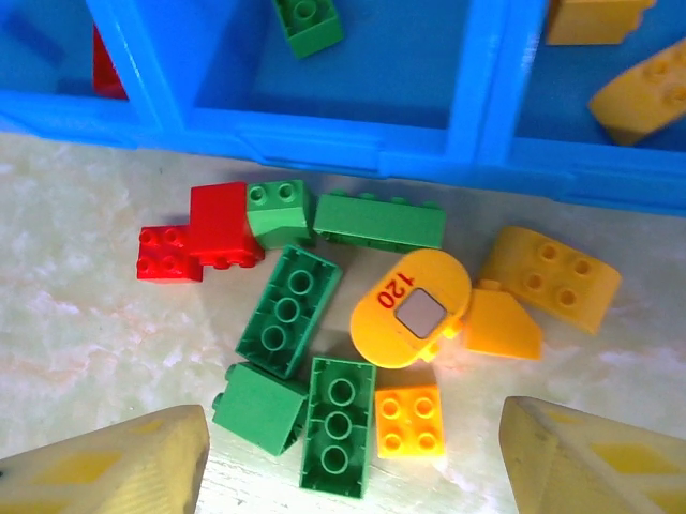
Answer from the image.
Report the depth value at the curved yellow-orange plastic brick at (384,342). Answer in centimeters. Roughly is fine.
About 20 cm.

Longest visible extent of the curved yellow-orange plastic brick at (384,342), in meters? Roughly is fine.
Roughly 0.06 m.

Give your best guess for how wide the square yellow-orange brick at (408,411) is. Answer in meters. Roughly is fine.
About 0.03 m.

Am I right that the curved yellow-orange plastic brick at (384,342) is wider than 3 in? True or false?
False.

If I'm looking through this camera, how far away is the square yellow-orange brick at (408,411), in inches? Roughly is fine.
The square yellow-orange brick at (408,411) sits about 8 in away.

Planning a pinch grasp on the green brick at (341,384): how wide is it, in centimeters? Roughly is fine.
The green brick at (341,384): about 3 cm.

